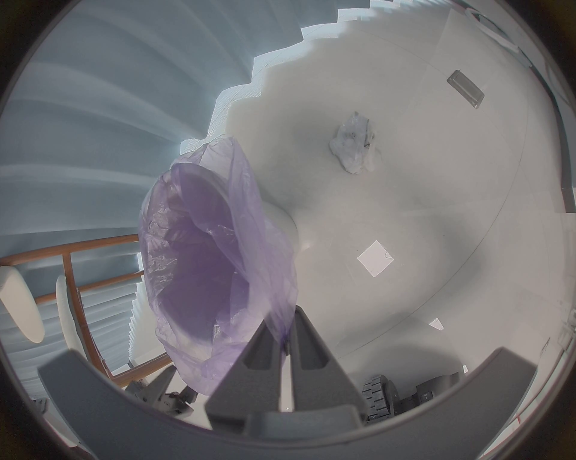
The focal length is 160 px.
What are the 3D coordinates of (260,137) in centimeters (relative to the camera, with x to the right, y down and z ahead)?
(-7.4, -25.2, 38.0)

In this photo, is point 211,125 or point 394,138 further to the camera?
point 211,125

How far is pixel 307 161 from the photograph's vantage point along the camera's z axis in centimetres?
34.4

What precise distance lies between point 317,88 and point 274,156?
0.231 metres

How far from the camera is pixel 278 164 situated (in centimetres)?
36.7

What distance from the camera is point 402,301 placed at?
28.7 cm

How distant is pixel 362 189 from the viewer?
0.310 m

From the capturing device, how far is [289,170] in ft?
1.176

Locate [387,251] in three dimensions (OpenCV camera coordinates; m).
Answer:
(0.214, 0.046, 0.299)

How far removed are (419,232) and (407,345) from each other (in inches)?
11.49

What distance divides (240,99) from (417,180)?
55.6 cm

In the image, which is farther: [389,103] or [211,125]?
[211,125]

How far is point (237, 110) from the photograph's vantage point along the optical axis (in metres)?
0.405

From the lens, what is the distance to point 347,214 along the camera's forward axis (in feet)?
1.059

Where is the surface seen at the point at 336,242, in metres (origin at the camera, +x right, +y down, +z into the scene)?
(0.108, 0.027, 0.333)

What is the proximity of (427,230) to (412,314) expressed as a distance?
0.662 ft

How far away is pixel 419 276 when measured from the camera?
27.5cm

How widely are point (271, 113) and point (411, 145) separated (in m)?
0.365

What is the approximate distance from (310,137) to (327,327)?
1.536 feet

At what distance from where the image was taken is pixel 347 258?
327 mm

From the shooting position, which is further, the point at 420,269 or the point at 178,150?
the point at 178,150
